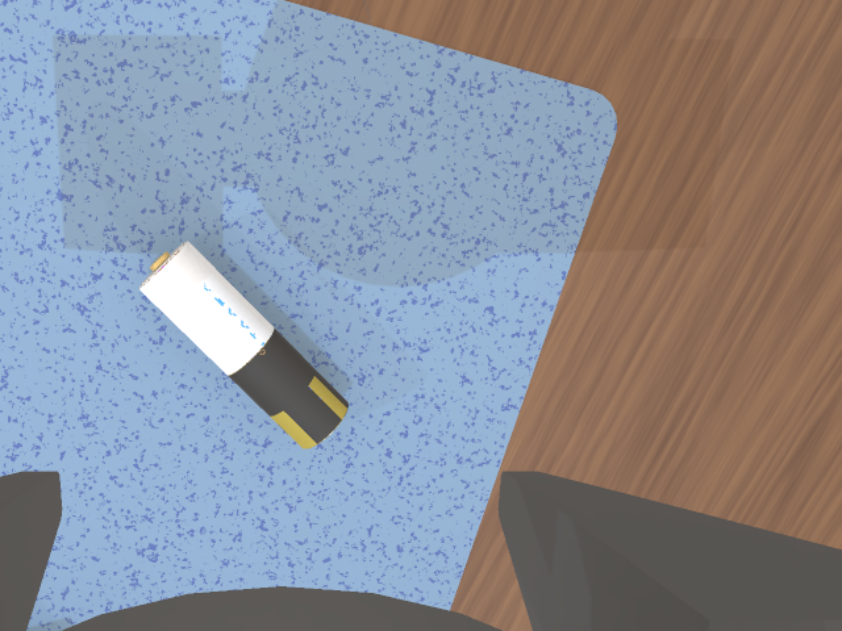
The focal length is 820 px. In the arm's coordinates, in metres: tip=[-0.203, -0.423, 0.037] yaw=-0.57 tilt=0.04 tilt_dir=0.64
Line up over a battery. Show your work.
Battery: at (244, 345)
Spot straight below the gripper: (278, 364)
Offset right in the image ≈ -0.007 m
Offset up in the image ≈ 0.005 m
Image right, in the arm's axes = (cos(yaw), sin(yaw)) = (cos(-0.57), sin(-0.57)) = (0.842, -0.540)
Image up, in the arm's axes = (-sin(yaw), cos(yaw)) = (0.540, 0.842)
Move = offset right × image right + offset up × image up = -0.007 × (0.842, -0.540) + 0.005 × (0.540, 0.842) = (-0.003, 0.008) m
New position = tip + move = (-0.203, -0.423) + (-0.003, 0.008) = (-0.206, -0.415) m
Length of the move = √((-0.003)² + 0.008²) = 0.009 m
Lined up before moving (within 0.02 m)? 0.009 < 0.02, so yes
